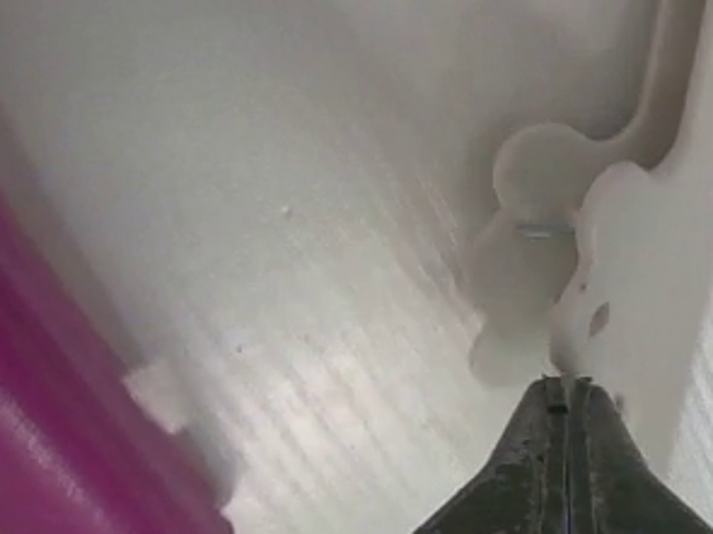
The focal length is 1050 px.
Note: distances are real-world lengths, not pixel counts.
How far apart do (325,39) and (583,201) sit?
1.85 inches

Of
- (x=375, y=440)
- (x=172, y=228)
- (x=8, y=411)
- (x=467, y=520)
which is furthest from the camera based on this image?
(x=375, y=440)

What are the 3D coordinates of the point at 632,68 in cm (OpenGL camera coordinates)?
(4.3, 3.1, -16.0)

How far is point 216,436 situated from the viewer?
0.613 ft

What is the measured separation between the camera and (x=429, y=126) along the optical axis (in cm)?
16.3

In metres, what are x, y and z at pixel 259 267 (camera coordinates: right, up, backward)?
(-0.014, 0.000, -0.172)

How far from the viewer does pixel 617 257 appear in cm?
16.6

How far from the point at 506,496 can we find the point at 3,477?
0.258ft

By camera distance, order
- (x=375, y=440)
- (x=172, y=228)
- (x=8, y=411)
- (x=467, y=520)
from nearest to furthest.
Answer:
1. (x=467, y=520)
2. (x=8, y=411)
3. (x=172, y=228)
4. (x=375, y=440)

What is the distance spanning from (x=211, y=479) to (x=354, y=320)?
0.04 m

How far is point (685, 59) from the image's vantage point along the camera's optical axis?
0.16 m

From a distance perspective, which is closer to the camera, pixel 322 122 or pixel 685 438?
pixel 322 122

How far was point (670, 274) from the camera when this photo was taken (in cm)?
17.4

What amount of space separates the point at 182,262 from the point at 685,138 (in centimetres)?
8.1

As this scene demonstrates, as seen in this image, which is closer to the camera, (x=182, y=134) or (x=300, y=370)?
(x=182, y=134)

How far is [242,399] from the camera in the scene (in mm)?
184

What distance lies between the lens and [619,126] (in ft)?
0.54

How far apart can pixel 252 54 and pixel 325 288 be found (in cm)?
4.0

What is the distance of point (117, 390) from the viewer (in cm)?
16.4

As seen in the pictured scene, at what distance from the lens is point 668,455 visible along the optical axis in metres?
0.20

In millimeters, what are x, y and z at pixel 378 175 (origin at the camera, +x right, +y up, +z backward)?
(4, 14, -166)

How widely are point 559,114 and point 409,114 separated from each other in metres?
0.02

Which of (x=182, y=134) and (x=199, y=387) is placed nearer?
(x=182, y=134)
